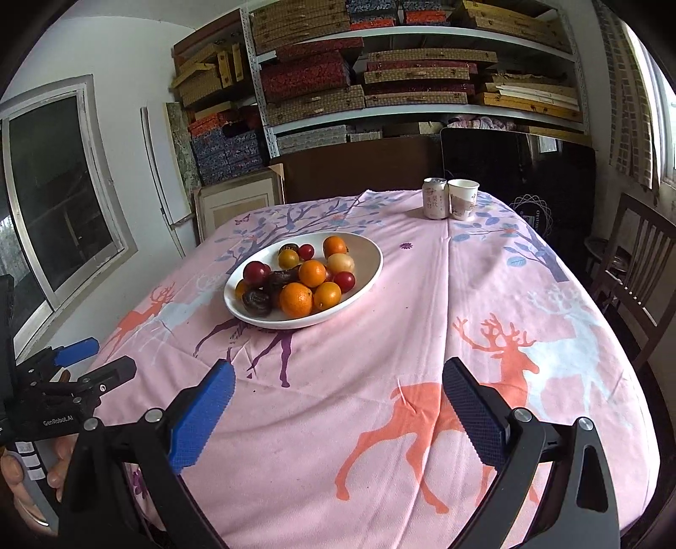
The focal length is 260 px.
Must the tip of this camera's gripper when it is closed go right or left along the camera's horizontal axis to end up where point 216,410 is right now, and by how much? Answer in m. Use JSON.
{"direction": "left", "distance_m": 0.050}

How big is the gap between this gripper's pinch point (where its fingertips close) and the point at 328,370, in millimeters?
160

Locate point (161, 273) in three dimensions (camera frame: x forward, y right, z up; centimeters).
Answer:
(130.3, -107.9, 9.0)

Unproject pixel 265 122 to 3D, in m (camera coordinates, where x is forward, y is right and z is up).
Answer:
(1.212, -0.420, 0.933)

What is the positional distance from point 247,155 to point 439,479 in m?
1.718

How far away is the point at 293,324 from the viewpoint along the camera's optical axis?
30.6cm

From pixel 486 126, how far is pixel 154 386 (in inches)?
63.58

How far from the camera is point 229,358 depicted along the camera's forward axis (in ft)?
1.034

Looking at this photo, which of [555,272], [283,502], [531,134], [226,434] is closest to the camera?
[283,502]

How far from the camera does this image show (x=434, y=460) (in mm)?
168

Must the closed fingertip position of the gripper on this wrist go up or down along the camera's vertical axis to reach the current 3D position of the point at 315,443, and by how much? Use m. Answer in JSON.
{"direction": "down", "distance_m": 0.103}

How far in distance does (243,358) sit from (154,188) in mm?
1498

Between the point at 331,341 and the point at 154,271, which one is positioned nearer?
the point at 331,341

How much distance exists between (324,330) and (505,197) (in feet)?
4.051

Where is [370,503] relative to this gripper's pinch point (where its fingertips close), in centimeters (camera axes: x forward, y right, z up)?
(1.7, 2.2, -12.7)

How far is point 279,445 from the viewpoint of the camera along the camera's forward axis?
204 millimetres

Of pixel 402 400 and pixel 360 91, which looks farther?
pixel 360 91

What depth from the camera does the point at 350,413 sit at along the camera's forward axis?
22.5 cm

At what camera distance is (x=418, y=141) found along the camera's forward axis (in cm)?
112.3

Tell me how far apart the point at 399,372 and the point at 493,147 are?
1243 millimetres

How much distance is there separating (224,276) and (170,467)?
1.657 ft

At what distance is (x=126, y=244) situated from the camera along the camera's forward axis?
43.35 inches

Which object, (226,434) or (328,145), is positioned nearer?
(226,434)

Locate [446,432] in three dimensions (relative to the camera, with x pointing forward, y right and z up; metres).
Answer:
(0.187, 0.092, -0.126)

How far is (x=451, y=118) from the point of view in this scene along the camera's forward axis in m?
1.096

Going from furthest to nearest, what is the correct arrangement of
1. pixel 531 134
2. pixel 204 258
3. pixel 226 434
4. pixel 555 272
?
pixel 531 134
pixel 204 258
pixel 555 272
pixel 226 434

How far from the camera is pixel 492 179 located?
1040 millimetres
